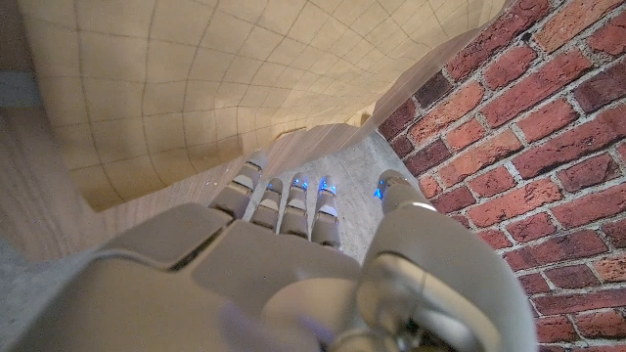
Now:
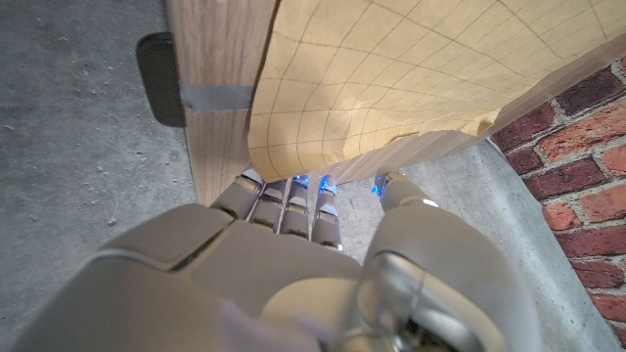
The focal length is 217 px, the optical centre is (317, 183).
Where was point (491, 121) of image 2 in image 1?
[370, 114]
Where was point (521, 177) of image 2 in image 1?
[402, 160]
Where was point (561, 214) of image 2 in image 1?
[430, 185]
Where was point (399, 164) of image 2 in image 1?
[302, 159]
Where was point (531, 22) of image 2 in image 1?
[351, 23]
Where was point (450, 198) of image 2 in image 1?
[352, 186]
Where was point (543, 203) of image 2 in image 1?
[418, 179]
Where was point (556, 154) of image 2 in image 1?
[420, 138]
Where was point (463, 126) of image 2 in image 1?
[348, 119]
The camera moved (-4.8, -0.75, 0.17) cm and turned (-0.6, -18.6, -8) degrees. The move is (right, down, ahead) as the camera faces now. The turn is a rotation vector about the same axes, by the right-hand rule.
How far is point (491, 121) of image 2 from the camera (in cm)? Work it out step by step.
Same point in image 1: (370, 114)
Lens distortion: small
Corrected for the turn = (370, 114) rotated by (0.6, 18.6, 8) degrees = (466, 115)
Shift in x = 466 - 491 = -25 px
Pixels from centre = 466 - 317 = 149 px
Depth = (focal length * move right - pixels from centre * move ahead) / shift = (217 * (-4.8) - 149 * 0.17) / (-25) = (-1041.6 - 25.33) / (-25) = -1066.93 / (-25) = 42.7 cm
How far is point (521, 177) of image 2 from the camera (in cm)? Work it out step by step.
Same point in image 1: (402, 160)
Lens distortion: small
Corrected for the turn = (402, 160) rotated by (0.6, 18.6, 8) degrees = (502, 173)
Shift in x = 502 - 521 = -19 px
Pixels from centre = 502 - 317 = 185 px
Depth = (focal length * move right - pixels from centre * move ahead) / shift = (217 * (-4.8) - 185 * 0.17) / (-19) = (-1041.6 - 31.45) / (-19) = -1073.05 / (-19) = 56.5 cm
